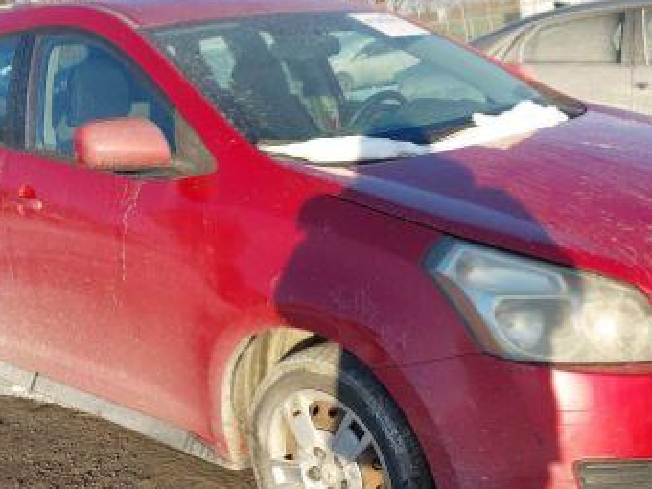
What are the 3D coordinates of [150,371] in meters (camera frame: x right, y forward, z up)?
(-0.60, 3.44, -0.44)

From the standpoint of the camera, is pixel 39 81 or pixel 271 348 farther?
pixel 39 81

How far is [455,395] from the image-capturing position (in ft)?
8.24

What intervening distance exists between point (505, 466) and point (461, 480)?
14 cm

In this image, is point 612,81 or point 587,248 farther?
point 612,81

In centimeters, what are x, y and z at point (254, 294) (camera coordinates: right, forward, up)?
(-21, 296, -15)

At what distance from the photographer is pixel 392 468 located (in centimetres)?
271

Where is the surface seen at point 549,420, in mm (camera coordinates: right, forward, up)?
(552, 2427, -436)

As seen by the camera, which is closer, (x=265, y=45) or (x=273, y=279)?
(x=273, y=279)

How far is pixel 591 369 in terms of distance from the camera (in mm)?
2425

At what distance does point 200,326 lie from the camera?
3.17 m

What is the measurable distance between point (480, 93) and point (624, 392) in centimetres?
178

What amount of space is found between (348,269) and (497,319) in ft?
1.47

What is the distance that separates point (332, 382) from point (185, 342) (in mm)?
666

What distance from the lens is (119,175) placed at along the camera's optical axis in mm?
3449

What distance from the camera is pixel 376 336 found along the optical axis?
263 centimetres

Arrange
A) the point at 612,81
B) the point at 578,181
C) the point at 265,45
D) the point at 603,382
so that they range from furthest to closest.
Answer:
the point at 612,81 > the point at 265,45 > the point at 578,181 > the point at 603,382

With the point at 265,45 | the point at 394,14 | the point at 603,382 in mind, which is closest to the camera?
the point at 603,382

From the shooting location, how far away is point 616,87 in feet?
23.3

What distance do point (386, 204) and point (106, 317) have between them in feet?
4.26

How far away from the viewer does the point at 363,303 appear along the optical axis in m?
2.66

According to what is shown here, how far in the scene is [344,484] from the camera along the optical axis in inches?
115

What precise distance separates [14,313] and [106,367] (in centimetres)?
67
